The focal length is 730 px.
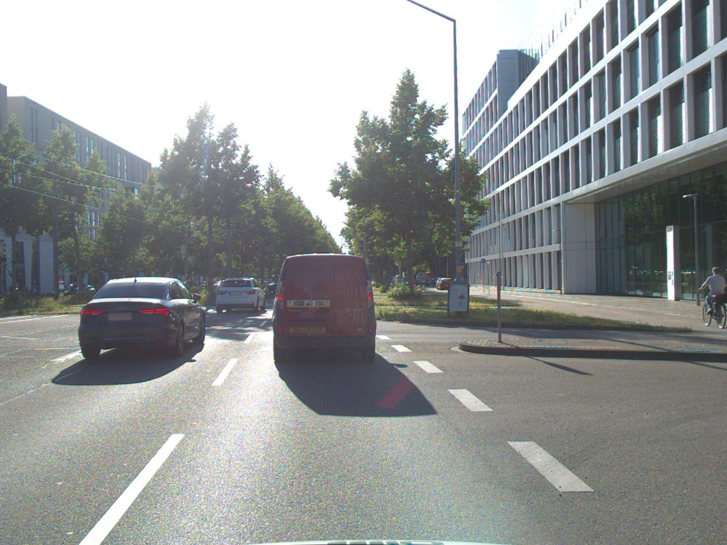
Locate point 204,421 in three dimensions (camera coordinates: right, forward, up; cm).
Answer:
(-164, 753, -147)

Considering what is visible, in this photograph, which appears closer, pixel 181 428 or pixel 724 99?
pixel 181 428

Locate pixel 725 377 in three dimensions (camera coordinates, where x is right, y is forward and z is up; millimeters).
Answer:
(5043, 10343, -1391)

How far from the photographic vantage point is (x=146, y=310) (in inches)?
474

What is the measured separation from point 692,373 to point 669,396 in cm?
227

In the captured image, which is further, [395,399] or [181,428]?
[395,399]

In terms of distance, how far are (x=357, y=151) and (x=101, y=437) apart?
114ft

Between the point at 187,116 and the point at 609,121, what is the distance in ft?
81.3

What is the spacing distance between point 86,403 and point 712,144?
2967 cm

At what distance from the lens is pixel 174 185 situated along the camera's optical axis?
128ft

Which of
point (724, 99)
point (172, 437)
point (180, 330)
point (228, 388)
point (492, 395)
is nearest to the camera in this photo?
point (172, 437)

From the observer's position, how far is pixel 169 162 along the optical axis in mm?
38636

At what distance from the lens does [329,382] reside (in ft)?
33.6

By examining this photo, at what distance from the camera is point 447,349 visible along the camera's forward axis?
14.4 metres

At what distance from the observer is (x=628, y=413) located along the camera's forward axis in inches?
311

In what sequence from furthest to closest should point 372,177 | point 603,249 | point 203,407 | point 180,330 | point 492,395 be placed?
point 603,249, point 372,177, point 180,330, point 492,395, point 203,407

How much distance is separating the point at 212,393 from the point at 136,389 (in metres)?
1.07

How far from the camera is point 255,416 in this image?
7.76 meters

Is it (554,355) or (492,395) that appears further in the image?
(554,355)

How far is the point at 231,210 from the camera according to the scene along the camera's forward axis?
131 feet

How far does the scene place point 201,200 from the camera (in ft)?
132

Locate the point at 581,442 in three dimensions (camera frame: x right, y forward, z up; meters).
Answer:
(1.95, 6.64, -1.45)

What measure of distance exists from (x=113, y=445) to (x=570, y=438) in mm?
4135
